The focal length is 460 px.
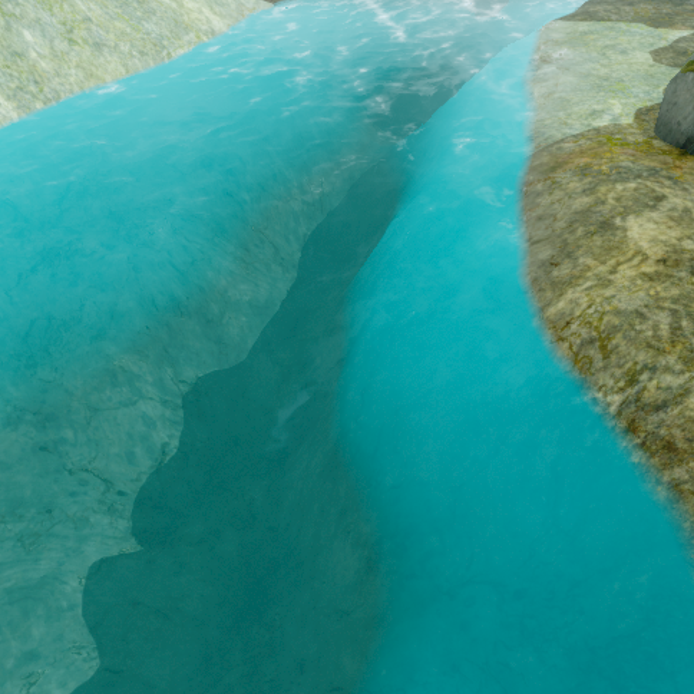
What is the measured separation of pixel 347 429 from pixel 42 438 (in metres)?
8.92

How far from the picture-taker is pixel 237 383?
16.9 m

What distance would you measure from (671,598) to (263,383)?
13518 mm

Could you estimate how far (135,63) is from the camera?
18582mm

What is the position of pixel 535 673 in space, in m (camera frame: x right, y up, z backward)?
(2.84, -4.92, -6.42)

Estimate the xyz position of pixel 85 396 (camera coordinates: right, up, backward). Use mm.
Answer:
(-7831, -1549, -14093)

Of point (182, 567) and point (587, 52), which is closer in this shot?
point (182, 567)

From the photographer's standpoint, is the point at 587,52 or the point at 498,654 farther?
the point at 587,52

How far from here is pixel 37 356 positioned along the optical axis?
549 inches

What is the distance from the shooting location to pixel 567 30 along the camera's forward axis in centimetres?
1855

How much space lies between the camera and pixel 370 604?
31.3ft

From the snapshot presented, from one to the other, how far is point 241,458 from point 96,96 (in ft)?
45.8

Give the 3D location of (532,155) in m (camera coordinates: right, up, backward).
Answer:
(5.02, 5.08, -12.53)

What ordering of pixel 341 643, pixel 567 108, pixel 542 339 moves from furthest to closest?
pixel 567 108 > pixel 341 643 > pixel 542 339

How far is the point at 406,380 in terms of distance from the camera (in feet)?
34.4

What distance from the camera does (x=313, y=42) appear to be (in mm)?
24660

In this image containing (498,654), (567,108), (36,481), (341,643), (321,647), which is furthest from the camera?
(567,108)

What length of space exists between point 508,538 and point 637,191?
297 inches

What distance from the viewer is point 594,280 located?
8.18m

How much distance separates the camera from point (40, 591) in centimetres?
1086

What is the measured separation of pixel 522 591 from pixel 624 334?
4559 mm

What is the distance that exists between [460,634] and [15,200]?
17.5m

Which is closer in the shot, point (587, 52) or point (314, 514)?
point (314, 514)
